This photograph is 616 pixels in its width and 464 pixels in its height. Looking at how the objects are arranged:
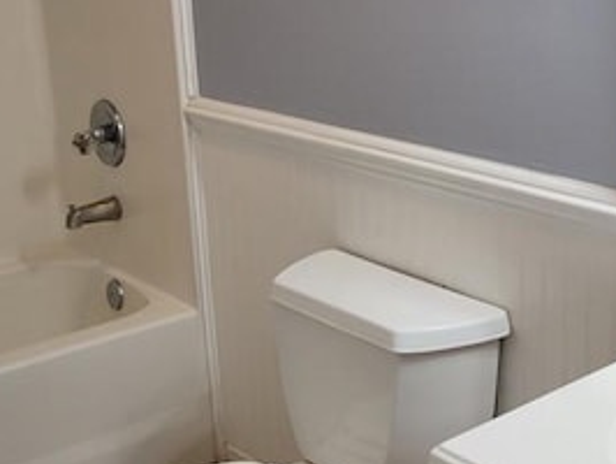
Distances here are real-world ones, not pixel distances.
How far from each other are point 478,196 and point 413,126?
197mm

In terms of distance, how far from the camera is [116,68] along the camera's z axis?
2695 mm

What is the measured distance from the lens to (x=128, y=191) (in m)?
2.76

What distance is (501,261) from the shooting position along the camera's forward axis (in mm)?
1792

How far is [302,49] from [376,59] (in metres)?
0.21

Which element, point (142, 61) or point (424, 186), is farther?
point (142, 61)

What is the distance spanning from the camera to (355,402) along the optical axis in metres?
1.89

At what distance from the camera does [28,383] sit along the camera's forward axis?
2.40m

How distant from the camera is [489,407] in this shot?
189cm

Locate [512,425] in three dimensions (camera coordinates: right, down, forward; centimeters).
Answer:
(24, 22, 124)

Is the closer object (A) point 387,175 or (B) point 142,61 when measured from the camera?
(A) point 387,175

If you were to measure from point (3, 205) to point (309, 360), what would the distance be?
4.66ft

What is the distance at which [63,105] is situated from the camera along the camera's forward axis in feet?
9.93

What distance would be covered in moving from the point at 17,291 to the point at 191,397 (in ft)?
2.31

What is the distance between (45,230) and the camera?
3168mm

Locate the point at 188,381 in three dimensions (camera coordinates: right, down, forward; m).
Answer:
(-0.27, 0.35, 2.63)

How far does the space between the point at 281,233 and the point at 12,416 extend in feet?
2.26

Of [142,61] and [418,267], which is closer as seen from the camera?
[418,267]

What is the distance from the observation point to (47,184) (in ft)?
10.4

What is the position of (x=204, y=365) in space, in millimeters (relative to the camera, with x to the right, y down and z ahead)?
(-238, 315, 2636)

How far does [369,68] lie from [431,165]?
0.24 metres
